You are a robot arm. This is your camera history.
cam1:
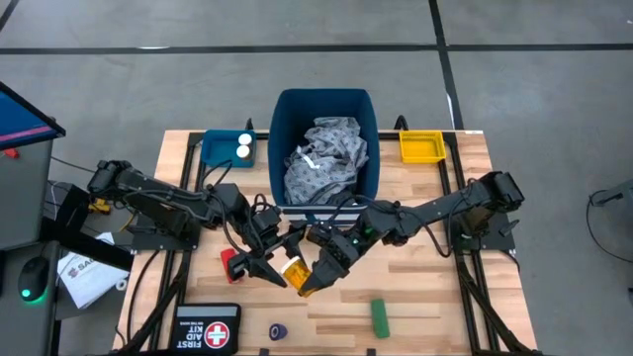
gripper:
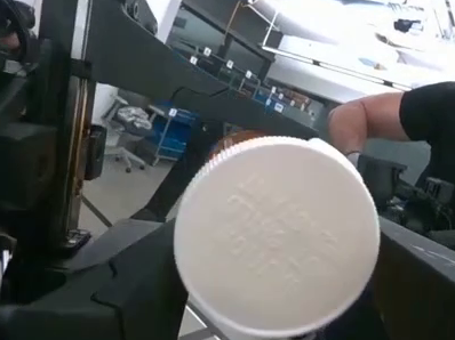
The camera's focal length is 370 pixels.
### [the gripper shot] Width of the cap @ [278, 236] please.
Best guess: 2.0 inches.

